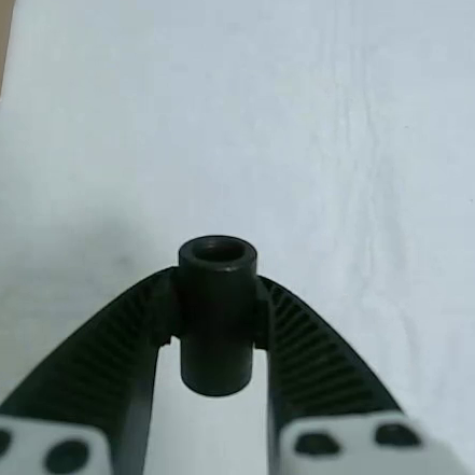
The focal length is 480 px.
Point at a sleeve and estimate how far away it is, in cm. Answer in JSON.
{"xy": [218, 330], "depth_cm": 12.4}
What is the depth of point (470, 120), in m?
0.203
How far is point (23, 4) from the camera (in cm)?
21.6
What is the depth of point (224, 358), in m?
0.128
